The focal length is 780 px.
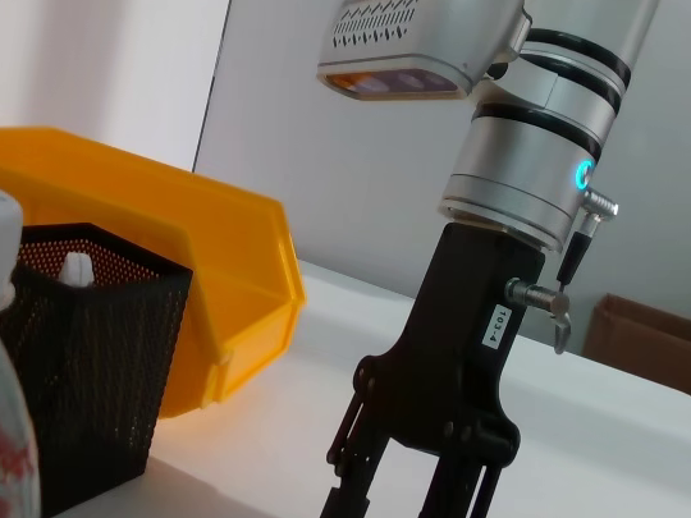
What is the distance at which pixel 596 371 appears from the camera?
29.84 inches

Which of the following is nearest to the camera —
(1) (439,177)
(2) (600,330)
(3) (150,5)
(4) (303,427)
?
(4) (303,427)

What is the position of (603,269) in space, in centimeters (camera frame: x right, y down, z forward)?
(91.1, 3.6, 274.7)

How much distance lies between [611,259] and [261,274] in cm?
242.0

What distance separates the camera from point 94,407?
34.3 centimetres

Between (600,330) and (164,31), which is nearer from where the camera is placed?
(164,31)

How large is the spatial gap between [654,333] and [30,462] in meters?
2.466

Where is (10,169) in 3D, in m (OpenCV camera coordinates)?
(-0.176, -0.047, 0.418)

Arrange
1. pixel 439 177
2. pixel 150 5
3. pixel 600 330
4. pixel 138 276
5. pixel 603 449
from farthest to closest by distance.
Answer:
pixel 600 330
pixel 439 177
pixel 150 5
pixel 603 449
pixel 138 276

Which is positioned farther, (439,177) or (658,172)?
(658,172)

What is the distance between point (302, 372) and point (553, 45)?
0.334 meters

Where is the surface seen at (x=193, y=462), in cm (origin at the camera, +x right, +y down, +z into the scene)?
(-8.0, 10.8, 41.7)

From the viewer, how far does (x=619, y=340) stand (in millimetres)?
2421

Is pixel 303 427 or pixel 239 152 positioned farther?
pixel 239 152

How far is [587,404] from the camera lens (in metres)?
0.667

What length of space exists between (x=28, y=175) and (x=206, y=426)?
17.0 centimetres

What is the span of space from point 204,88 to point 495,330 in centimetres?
63.8

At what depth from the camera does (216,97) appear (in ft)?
2.925

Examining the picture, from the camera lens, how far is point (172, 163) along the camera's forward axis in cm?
86.9

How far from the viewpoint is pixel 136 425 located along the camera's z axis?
1.228ft

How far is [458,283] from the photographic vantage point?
0.319m

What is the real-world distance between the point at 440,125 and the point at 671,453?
15.83 inches

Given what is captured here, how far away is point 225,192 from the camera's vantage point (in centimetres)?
52.7
